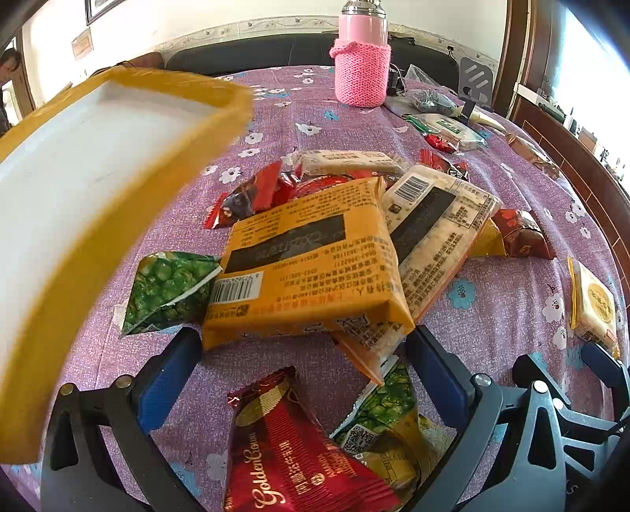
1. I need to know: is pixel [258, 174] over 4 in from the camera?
Yes.
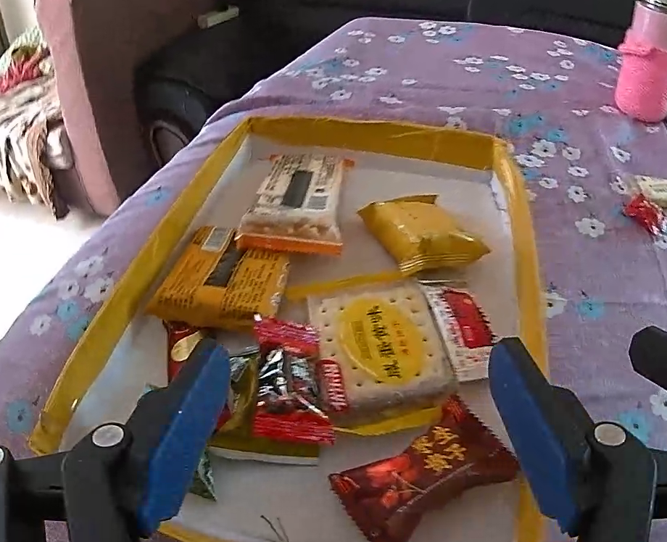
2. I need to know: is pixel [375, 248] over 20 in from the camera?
No.
